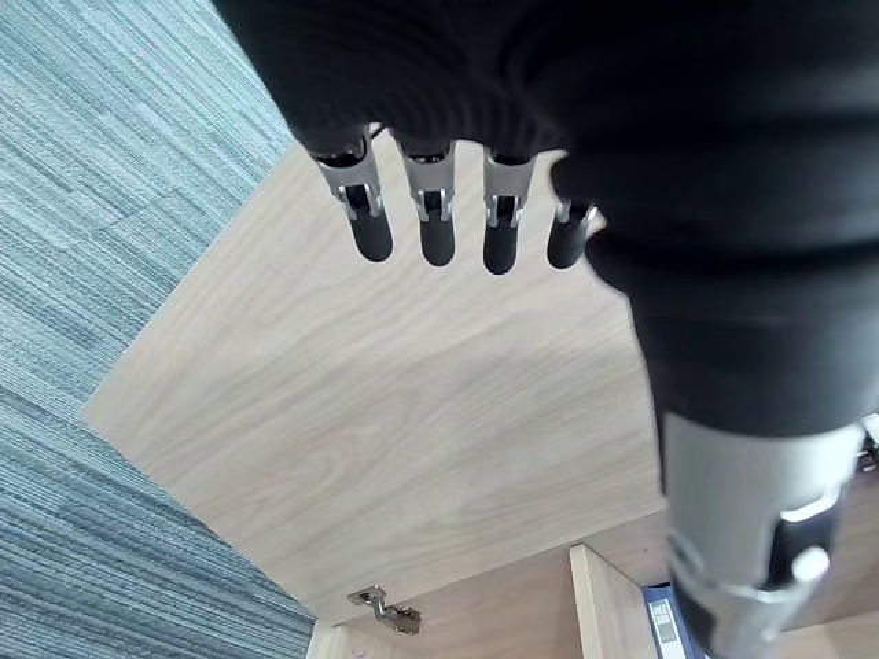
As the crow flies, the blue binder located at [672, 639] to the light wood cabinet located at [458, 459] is 21.9 cm.
